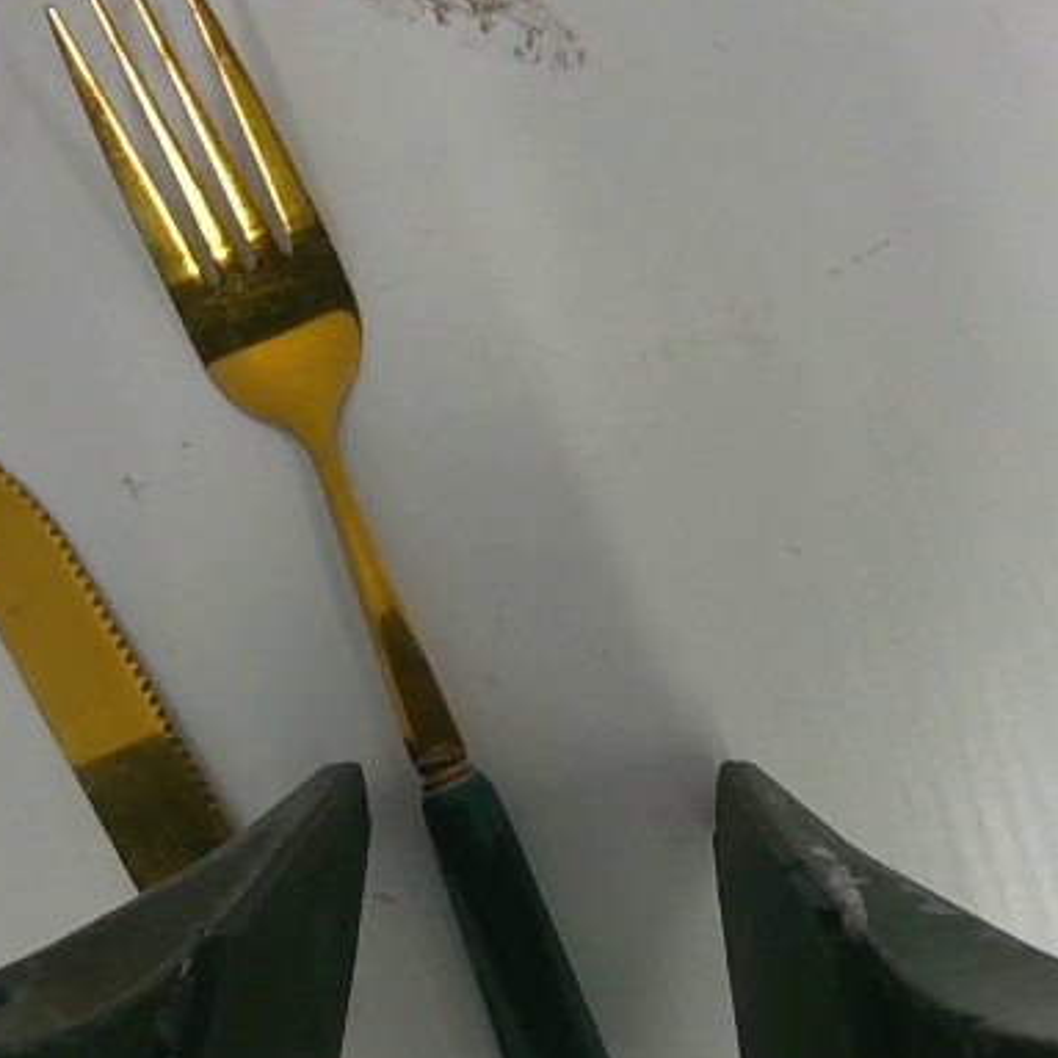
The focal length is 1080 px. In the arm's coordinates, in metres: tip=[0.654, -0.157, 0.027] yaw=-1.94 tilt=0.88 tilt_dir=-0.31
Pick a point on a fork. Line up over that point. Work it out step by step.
Fork: pixel (269, 305)
Spot straight below the gripper: (536, 785)
Error right in the image: about -0.035 m
Error up in the image: about 0.066 m
Image right, in the arm's axes = (cos(yaw), sin(yaw)) = (cos(-1.94), sin(-1.94)) = (-0.361, -0.933)
Image up, in the arm's axes = (-sin(yaw), cos(yaw)) = (0.933, -0.361)
Move = error right * image right + error up * image up = -0.035 * (-0.361, -0.933) + 0.066 * (0.933, -0.361) = (0.074, 0.009) m
Goal = tip + move = (0.654, -0.157) + (0.074, 0.009) = (0.728, -0.148) m
Length of the move = sqrt(0.074^2 + 0.009^2) = 0.075 m
Lined up to begin with (within 0.02 m)? 0.075 >= 0.02, so no
